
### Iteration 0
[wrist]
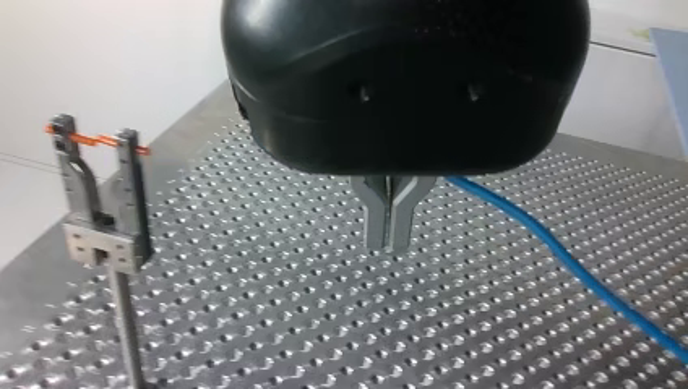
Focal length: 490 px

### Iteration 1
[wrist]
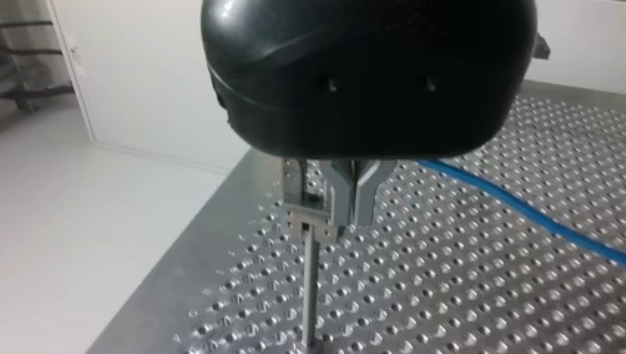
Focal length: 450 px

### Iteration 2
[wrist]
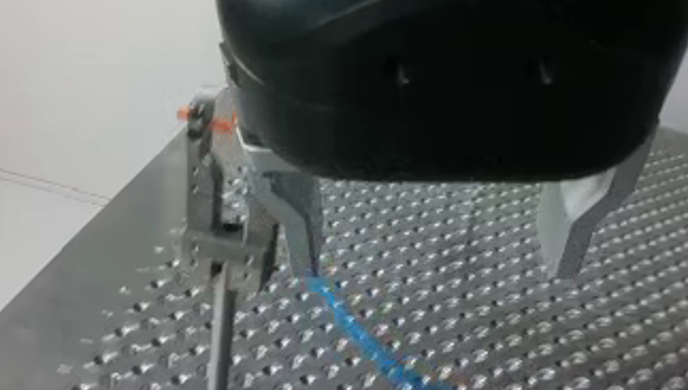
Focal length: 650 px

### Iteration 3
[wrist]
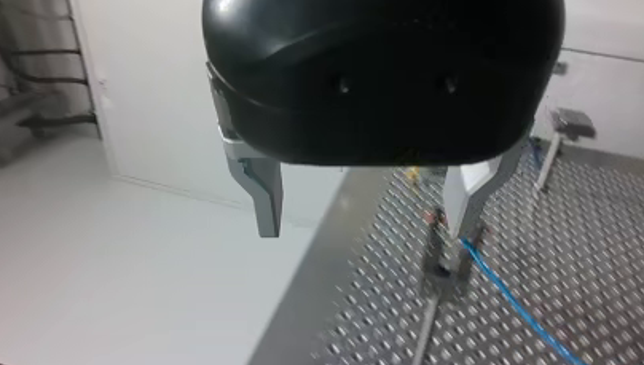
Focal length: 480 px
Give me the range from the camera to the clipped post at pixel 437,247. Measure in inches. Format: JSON {"result_in": 12.1}
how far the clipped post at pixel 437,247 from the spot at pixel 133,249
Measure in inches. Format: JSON {"result_in": 53.8}
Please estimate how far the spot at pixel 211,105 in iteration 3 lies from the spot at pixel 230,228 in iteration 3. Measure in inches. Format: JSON {"result_in": 16.0}
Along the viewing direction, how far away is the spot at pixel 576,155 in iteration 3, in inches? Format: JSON {"result_in": 29.1}
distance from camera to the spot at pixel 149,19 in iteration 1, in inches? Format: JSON {"result_in": 52.3}
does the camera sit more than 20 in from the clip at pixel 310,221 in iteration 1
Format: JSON {"result": false}
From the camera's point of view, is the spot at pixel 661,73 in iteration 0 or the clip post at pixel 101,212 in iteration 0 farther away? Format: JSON {"result": "spot at pixel 661,73 in iteration 0"}
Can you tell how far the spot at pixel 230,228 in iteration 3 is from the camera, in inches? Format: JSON {"result_in": 63.7}
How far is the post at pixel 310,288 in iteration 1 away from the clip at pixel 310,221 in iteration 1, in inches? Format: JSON {"result_in": 2.2}
